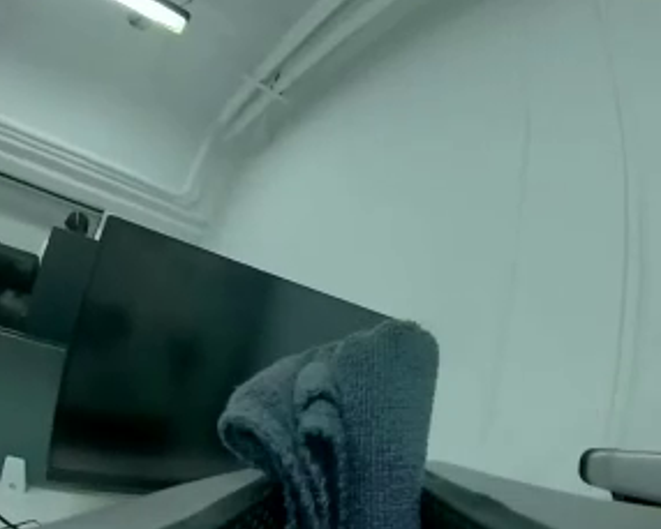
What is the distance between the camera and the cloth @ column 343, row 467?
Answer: That's 6.9 centimetres.
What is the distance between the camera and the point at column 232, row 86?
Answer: That's 308.2 centimetres.
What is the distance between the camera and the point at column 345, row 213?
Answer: That's 169.2 centimetres.
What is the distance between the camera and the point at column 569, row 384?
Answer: That's 65.7 centimetres.
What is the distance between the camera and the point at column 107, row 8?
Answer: That's 232.7 centimetres.
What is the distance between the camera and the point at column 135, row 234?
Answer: That's 44.7 centimetres.
